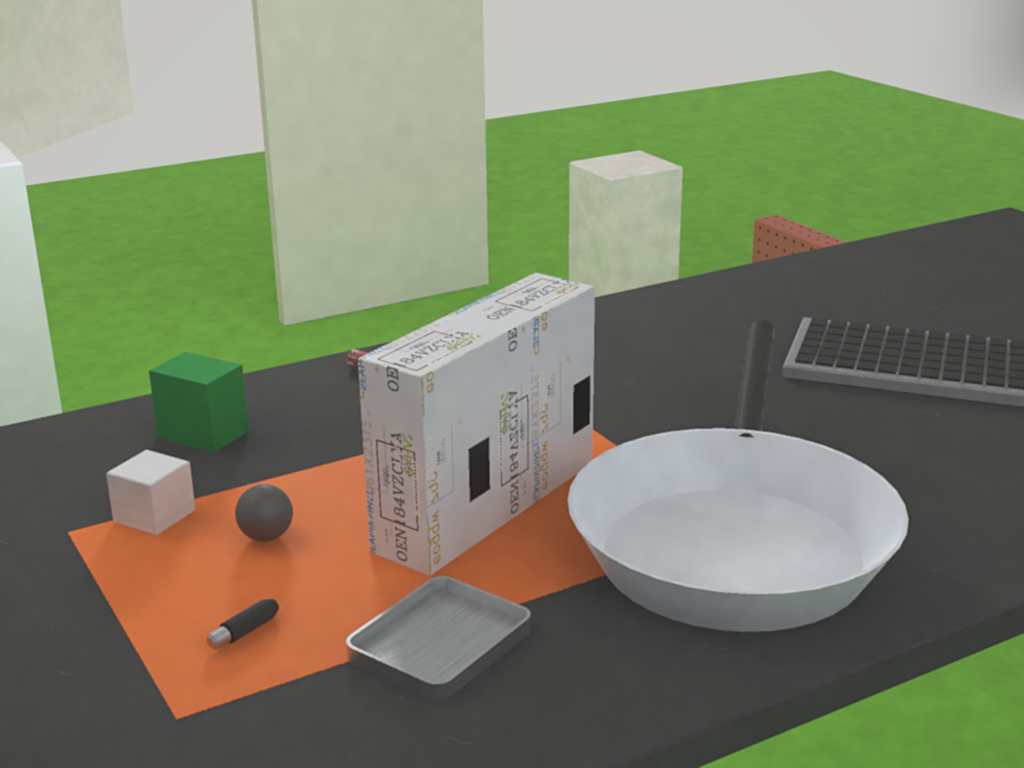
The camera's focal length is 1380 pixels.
The z-distance from the camera to point [149, 638] is 92 cm.
From the tray at pixel [438, 637] to the pan at pixel [737, 518] it is 27 cm.
The range from the camera to the pan at pixel [737, 518] is 105 cm.
Comparing the tray at pixel [438, 637] with the block at pixel [199, 401], the object at greater depth is the block.
